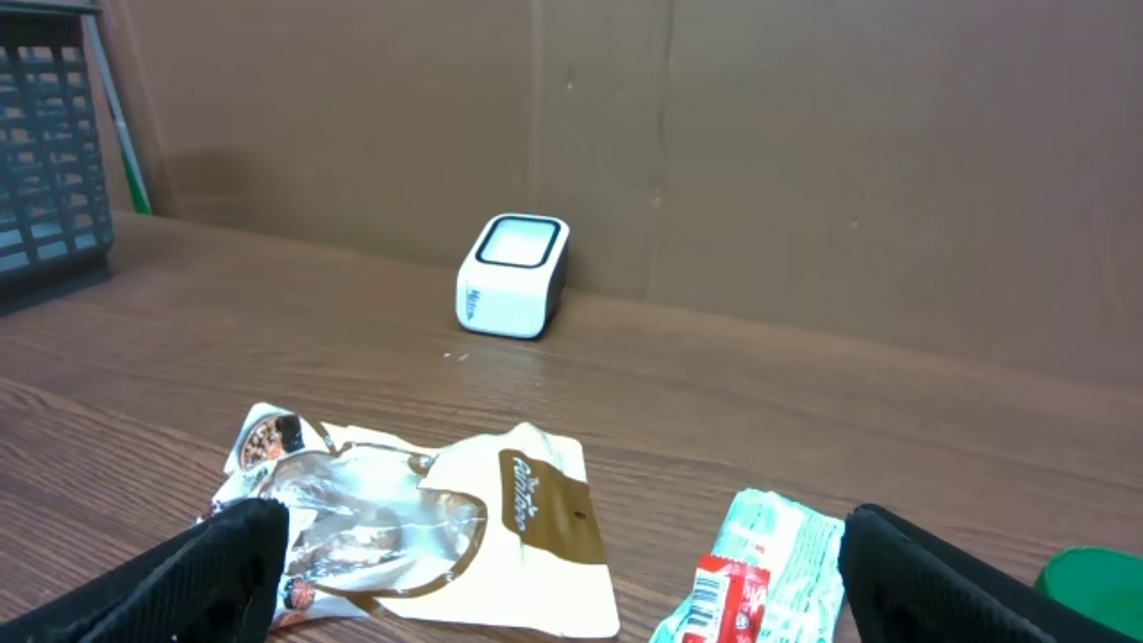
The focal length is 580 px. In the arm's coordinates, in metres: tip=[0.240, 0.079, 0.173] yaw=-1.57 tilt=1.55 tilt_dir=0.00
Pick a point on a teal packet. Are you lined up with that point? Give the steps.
Teal packet: pixel (779, 536)
Where the gripper would land, going straight down: below the image
Gap right in the image ≈ 0.116 m
Gap up in the image ≈ 0.155 m
Image right, in the arm's axes = (cos(yaw), sin(yaw)) = (cos(-1.57), sin(-1.57)) = (0.001, -1.000)
Image up, in the arm's axes = (-sin(yaw), cos(yaw)) = (1.000, 0.001)
Move = gap right · image right + gap up · image up = 0.116 · (0.001, -1.000) + 0.155 · (1.000, 0.001) = (0.155, -0.116) m
New position = tip + move = (0.240, 0.079) + (0.155, -0.116) = (0.395, -0.037) m
Length of the move = √(0.155² + (-0.116)²) = 0.194 m
Lined up (within 0.02 m)? 0.194 ≥ 0.02, so no
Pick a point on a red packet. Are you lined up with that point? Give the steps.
Red packet: pixel (733, 583)
Where the gripper would land, going straight down: below the image
Gap right in the image ≈ 0.085 m
Gap up in the image ≈ 0.126 m
Image right, in the arm's axes = (cos(yaw), sin(yaw)) = (cos(-1.57), sin(-1.57)) = (0.001, -1.000)
Image up, in the arm's axes = (-sin(yaw), cos(yaw)) = (1.000, 0.001)
Move = gap right · image right + gap up · image up = 0.085 · (0.001, -1.000) + 0.126 · (1.000, 0.001) = (0.126, -0.085) m
New position = tip + move = (0.240, 0.079) + (0.126, -0.085) = (0.366, -0.006) m
Length of the move = √(0.126² + (-0.085)²) = 0.152 m
Lined up (within 0.02 m)? 0.152 ≥ 0.02, so no
